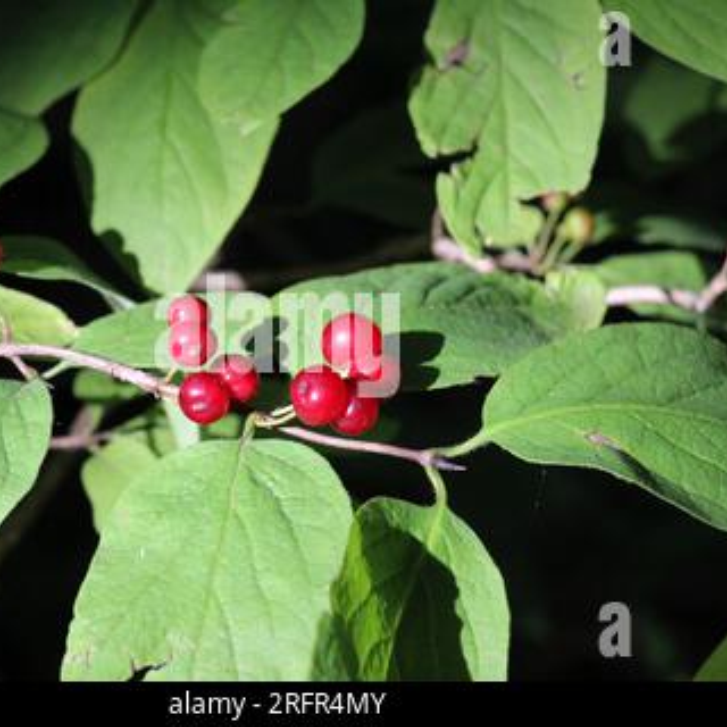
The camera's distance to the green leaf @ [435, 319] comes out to 9 inches.
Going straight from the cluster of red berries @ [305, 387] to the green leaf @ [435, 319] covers 1 inch.
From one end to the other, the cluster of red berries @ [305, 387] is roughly 1 inch.
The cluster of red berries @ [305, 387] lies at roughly 8 inches from the camera.
